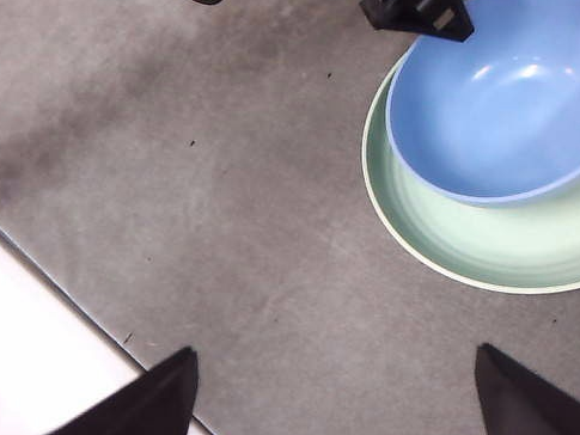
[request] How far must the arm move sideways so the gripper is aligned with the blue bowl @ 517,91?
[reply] 12.2 centimeters to the right
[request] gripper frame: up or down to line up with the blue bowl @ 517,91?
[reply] Up
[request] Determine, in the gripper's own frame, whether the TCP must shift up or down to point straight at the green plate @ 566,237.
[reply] Down
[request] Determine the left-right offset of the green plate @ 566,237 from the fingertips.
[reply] 13.7 centimeters to the right
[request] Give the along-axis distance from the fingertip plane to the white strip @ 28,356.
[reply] Approx. 24.7 centimeters
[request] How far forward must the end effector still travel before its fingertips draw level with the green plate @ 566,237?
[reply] Approx. 19.6 centimeters
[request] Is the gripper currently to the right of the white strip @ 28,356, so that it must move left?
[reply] Yes
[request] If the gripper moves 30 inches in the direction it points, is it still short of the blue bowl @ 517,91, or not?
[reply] No
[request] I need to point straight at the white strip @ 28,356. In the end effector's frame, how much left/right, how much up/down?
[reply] 23.5 centimeters to the left, 16.5 centimeters down
